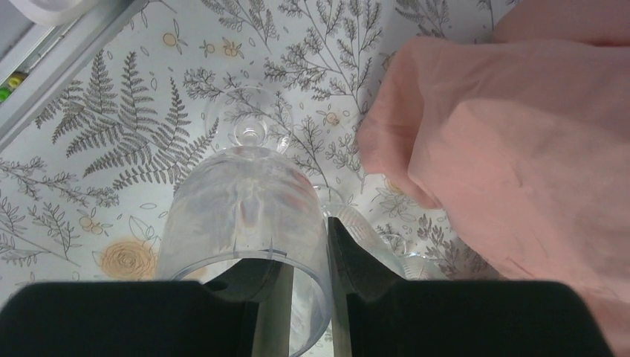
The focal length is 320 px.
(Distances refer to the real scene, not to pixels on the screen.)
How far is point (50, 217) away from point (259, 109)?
18.5cm

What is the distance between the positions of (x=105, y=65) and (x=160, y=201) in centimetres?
10.8

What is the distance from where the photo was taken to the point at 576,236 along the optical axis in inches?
7.64

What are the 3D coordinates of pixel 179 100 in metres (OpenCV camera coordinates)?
(-0.104, -0.061, 0.241)

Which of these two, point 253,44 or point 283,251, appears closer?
point 283,251

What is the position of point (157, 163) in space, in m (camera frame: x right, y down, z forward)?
(-0.127, -0.015, 0.253)

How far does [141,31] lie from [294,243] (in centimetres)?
20.3

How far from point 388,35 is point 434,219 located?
193 mm

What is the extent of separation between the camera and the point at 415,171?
22.3 centimetres

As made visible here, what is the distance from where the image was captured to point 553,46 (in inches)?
5.40

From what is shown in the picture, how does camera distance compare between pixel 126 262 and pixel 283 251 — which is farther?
pixel 126 262

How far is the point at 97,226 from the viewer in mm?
260

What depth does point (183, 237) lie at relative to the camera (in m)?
0.105

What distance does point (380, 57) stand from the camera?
0.266 meters

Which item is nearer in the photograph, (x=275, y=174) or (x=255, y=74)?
(x=275, y=174)

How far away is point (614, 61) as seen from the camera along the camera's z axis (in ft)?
0.382

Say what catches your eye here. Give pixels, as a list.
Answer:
- clear wine glass (249, 200)

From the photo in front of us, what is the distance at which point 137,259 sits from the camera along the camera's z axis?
279 millimetres
